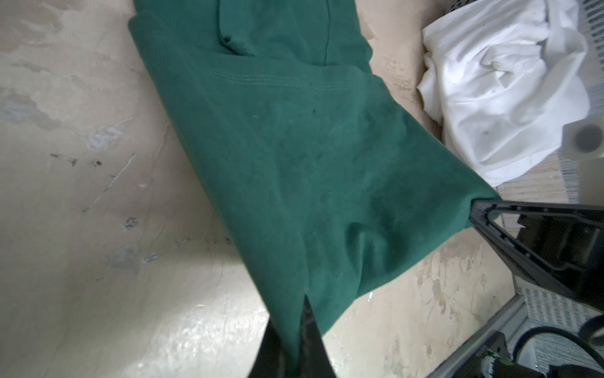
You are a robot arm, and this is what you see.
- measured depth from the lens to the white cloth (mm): 316
